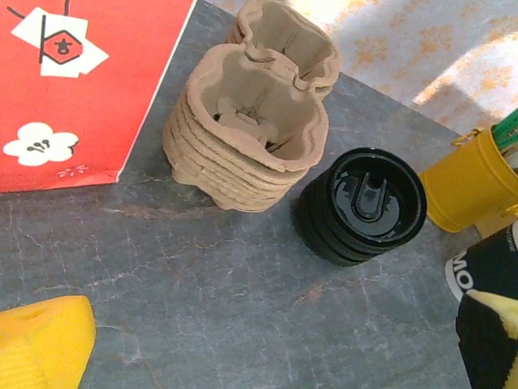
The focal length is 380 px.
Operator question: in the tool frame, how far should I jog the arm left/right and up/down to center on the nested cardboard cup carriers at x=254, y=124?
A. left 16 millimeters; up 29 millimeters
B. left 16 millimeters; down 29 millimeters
B.
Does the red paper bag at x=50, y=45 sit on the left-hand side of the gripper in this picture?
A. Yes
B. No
A.
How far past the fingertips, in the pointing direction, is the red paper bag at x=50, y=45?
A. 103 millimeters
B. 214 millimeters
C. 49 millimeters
A.
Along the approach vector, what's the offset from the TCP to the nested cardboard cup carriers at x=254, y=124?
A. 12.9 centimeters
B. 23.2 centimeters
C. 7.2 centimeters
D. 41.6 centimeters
B.
